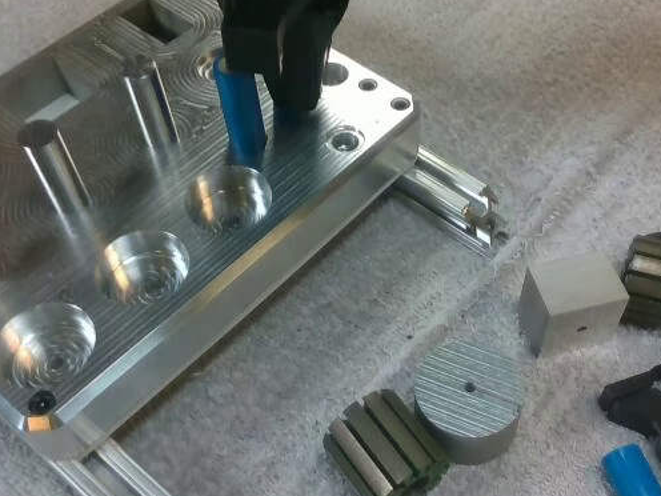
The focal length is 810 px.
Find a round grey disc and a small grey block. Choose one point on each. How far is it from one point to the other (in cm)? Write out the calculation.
Round grey disc: pixel (471, 398), depth ≈ 34.6 cm
Small grey block: pixel (575, 298), depth ≈ 36.5 cm
Gap across the image ≈ 6.5 cm
Depth gap = 36.5 − 34.6 = 1.9 cm
Straight-line distance = √(gap across the image² + depth gap²) = √(6.5² + 1.9²) = 6.8 cm
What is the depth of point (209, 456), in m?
0.360
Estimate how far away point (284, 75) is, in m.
0.366
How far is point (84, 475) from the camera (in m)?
0.333
